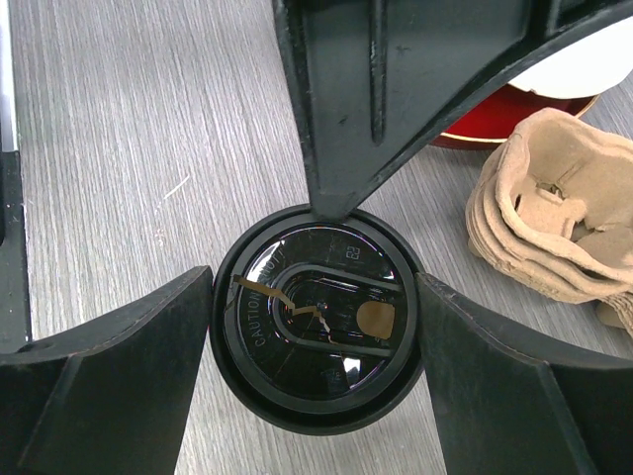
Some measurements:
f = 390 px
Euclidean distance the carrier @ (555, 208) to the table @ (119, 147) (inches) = 12.5
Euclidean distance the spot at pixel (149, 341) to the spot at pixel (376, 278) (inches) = 3.2
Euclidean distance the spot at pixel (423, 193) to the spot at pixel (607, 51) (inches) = 8.1
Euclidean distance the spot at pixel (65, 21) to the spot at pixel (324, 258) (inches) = 12.8
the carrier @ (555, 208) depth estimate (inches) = 10.7
